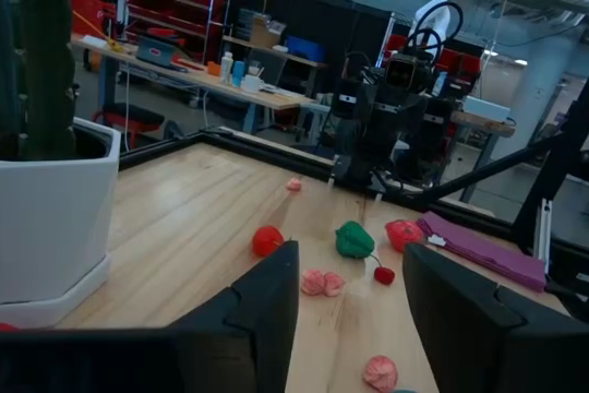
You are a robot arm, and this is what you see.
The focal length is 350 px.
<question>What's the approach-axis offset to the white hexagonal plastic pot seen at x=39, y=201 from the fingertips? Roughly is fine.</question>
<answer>5 in.</answer>
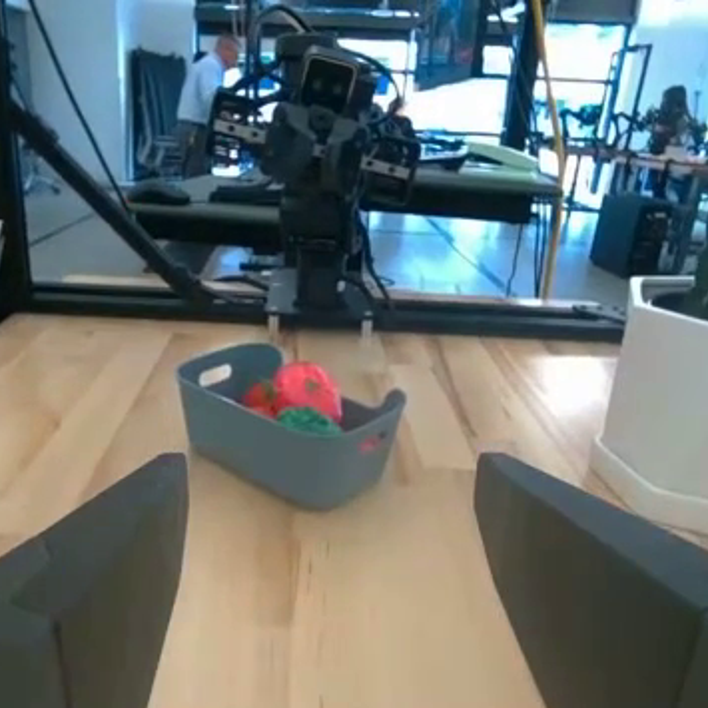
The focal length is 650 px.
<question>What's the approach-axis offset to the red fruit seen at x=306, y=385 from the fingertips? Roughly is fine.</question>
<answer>13 in.</answer>
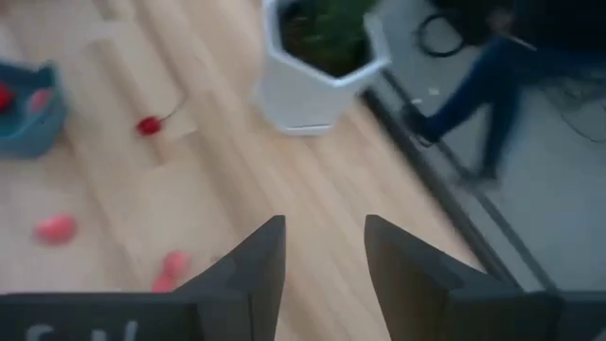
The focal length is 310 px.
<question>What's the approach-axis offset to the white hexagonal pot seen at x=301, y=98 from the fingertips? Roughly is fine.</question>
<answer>10 in.</answer>
